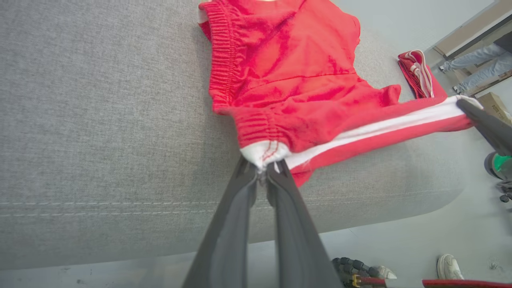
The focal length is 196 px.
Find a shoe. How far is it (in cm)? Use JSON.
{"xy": [449, 266], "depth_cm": 69.9}
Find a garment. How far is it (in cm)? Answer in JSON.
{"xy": [288, 80], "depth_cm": 20.4}
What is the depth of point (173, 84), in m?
0.161
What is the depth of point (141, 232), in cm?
13.7
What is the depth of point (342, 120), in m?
0.145
